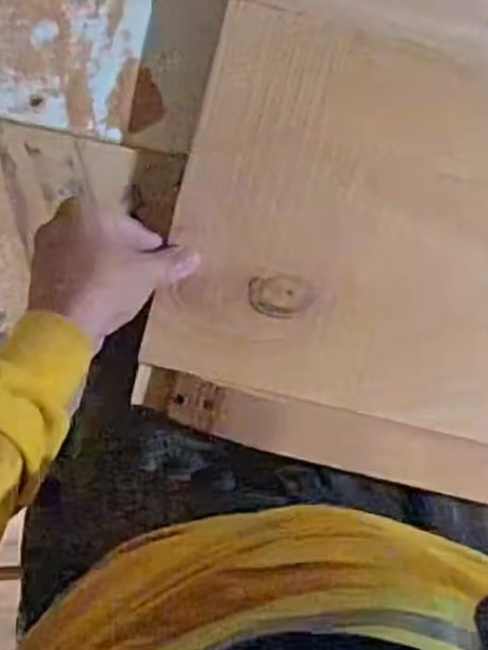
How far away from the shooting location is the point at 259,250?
53.8 centimetres

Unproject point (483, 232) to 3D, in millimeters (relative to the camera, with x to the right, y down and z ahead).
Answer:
(161, -64, 563)

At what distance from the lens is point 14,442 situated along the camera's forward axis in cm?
40.1

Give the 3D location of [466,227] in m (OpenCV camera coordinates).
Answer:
(0.149, -0.067, 0.560)

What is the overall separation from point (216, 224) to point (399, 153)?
0.430 feet

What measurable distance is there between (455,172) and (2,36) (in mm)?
322

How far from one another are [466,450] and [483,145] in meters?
0.203

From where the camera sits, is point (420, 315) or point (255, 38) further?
point (420, 315)

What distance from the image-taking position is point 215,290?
536 millimetres

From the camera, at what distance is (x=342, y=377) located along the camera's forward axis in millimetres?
561

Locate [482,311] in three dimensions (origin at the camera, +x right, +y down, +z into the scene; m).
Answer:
(0.164, -0.010, 0.576)

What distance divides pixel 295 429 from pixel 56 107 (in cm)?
27.5

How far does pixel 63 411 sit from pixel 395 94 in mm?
300

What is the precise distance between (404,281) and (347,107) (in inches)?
4.90

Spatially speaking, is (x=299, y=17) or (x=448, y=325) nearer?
(x=299, y=17)

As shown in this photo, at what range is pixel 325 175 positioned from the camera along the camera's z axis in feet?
1.763

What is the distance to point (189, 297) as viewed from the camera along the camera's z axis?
20.97 inches

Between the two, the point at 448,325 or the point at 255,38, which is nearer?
the point at 255,38

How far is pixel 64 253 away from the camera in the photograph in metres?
0.466

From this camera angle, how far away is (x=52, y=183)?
1.263 meters

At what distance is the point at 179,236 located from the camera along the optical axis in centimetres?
52.4
